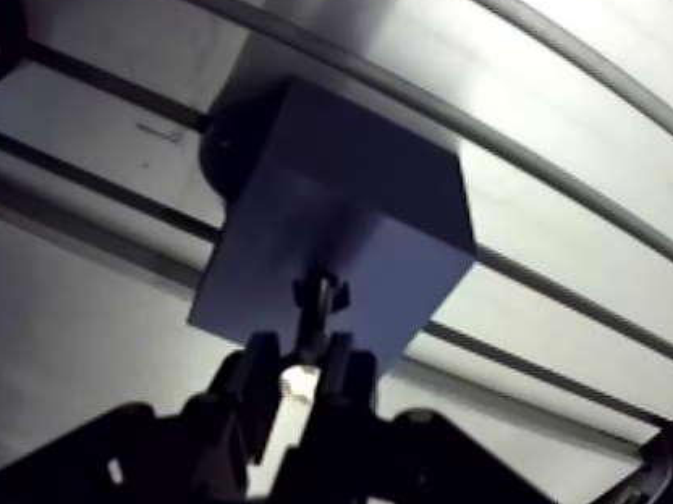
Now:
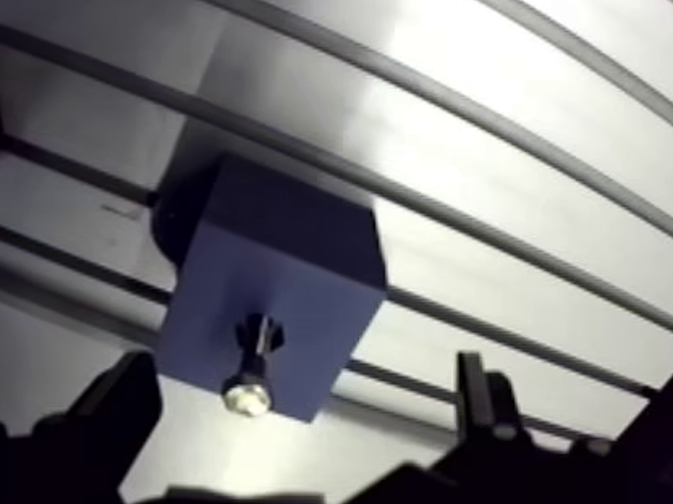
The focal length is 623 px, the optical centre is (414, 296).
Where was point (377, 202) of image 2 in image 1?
[462, 145]
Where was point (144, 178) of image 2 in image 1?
[192, 98]
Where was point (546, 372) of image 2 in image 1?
[617, 345]
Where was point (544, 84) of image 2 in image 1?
[661, 32]
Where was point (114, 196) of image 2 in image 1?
[156, 116]
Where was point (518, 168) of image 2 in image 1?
[621, 122]
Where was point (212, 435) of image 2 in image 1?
hidden
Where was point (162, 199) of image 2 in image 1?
[215, 124]
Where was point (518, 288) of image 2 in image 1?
[602, 253]
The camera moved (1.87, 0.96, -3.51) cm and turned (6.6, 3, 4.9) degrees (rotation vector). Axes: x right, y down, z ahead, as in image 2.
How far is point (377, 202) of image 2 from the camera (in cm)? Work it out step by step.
In image 1: (462, 145)
Lens distortion: small
Without the rotation = (462, 145) rotated by (-6.6, -3, -4.9) degrees = (419, 217)
Shift in x = 419 - 377 = 42 px
Pixels from centre = 419 - 414 = 5 px
Depth = (focal length × move right - pixels from centre × move ahead) / shift = (623 × 1.87 - 5 × (-3.51)) / 42 = (1165.01 - (-17.55)) / 42 = 1182.56 / 42 = 28.2 cm
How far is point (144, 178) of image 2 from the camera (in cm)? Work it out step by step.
In image 1: (192, 98)
Lens distortion: too large to triangulate
Estimated depth ≈ 26.3 cm
